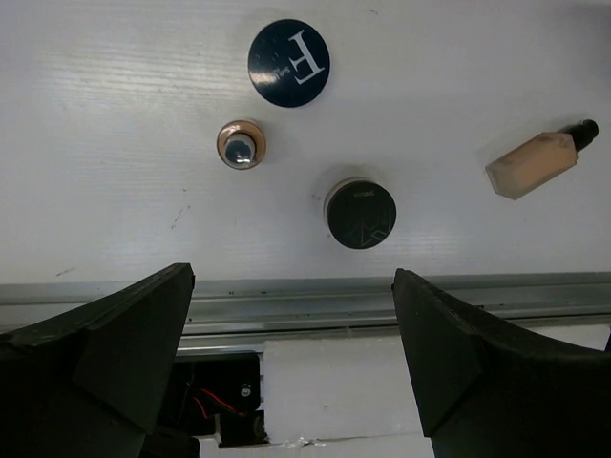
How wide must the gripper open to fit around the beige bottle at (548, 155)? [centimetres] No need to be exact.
Roughly 4 cm
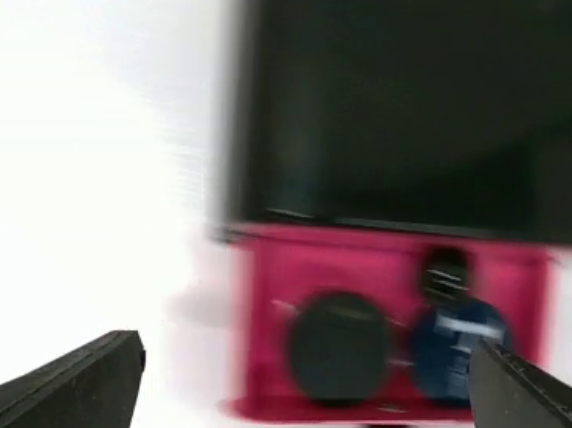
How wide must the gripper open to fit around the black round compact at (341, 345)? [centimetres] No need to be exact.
Roughly 6 cm
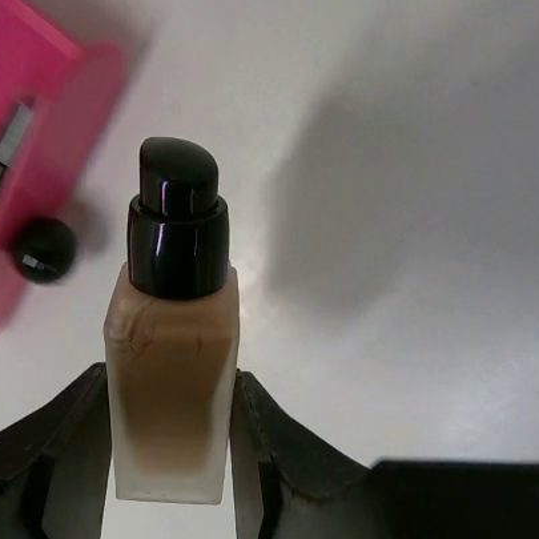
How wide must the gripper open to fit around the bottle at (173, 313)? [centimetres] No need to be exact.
Roughly 3 cm
